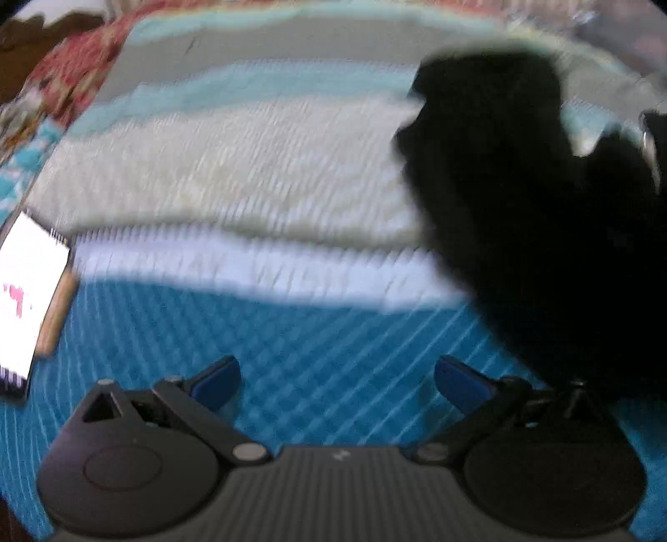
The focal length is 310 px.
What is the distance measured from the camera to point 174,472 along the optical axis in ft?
0.156

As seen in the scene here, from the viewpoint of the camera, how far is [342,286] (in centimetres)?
19.6

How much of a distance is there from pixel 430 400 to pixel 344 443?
5.0cm

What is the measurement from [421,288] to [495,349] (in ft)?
0.201

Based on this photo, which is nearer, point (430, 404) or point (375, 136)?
point (430, 404)

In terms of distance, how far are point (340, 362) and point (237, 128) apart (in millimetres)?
301

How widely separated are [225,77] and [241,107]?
0.098 meters

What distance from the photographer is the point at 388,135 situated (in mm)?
300

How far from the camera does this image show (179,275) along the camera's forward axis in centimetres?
19.4

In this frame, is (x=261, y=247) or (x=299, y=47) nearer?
(x=261, y=247)

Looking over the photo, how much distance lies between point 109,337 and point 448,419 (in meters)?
0.218

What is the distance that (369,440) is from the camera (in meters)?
0.141

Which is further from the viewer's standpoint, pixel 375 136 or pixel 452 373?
pixel 375 136

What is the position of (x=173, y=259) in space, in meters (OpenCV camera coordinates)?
(-0.122, -0.019, 0.201)

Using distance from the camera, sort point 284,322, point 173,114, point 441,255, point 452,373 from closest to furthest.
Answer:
point 452,373, point 284,322, point 441,255, point 173,114

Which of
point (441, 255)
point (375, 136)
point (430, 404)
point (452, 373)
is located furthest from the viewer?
point (375, 136)

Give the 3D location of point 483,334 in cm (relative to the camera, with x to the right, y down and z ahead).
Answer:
(8.5, 2.9, 17.1)

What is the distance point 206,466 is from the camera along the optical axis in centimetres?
5.1

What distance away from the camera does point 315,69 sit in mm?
385

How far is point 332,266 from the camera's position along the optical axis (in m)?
0.205

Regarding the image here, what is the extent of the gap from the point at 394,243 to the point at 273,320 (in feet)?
0.326

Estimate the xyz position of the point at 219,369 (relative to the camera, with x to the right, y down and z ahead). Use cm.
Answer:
(-5.0, 3.4, 11.6)

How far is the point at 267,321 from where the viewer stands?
179 millimetres
